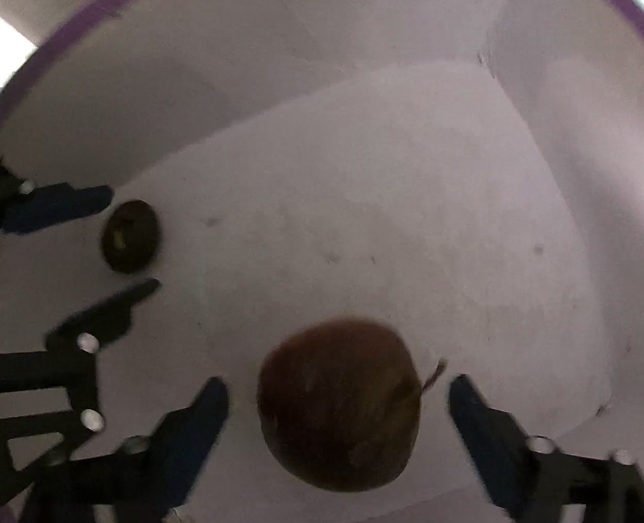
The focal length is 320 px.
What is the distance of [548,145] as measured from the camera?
14.4 centimetres

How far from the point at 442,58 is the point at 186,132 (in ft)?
0.526

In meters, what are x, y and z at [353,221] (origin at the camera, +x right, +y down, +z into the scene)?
(0.016, -0.020, 0.157)

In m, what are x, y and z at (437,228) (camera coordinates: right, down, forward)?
(0.057, -0.018, 0.152)

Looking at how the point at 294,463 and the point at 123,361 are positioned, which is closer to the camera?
the point at 294,463

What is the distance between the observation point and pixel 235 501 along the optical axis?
0.453 ft

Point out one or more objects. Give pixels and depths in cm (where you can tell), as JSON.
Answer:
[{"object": "box walls", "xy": [571, 124], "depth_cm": 12.0}, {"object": "small fruit", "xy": [132, 235], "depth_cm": 15.3}, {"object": "dark red apple", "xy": [339, 409]}]

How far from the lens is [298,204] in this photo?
6.38 inches

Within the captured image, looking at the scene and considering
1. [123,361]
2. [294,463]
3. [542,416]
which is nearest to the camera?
[294,463]

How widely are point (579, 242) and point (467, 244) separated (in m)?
0.077

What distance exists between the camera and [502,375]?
0.444 ft

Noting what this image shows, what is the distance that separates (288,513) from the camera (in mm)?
134

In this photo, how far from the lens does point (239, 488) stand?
139mm

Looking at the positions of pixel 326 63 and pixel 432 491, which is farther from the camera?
pixel 326 63

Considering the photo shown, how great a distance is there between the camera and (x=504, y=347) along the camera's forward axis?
0.452 feet

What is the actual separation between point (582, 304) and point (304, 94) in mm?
202

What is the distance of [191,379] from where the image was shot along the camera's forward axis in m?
0.153

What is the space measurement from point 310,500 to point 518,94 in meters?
0.266
